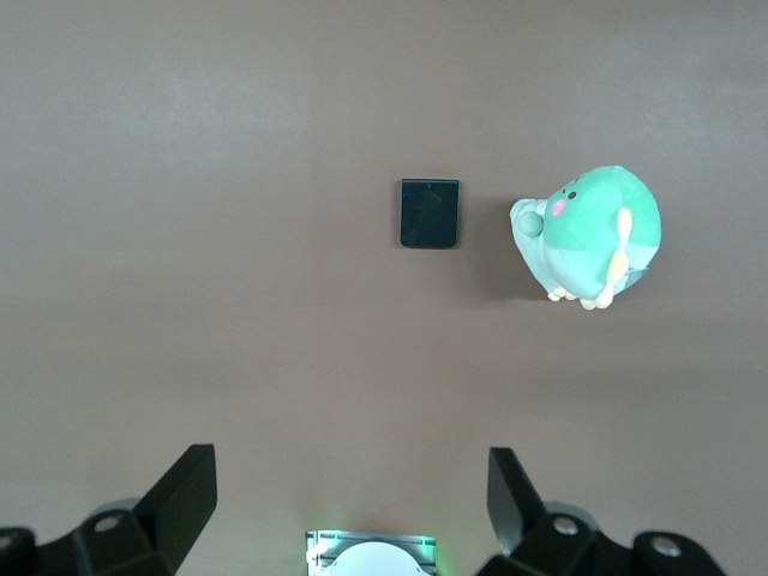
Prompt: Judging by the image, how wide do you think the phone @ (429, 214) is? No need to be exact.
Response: 7 cm

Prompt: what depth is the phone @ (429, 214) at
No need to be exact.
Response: 59 cm

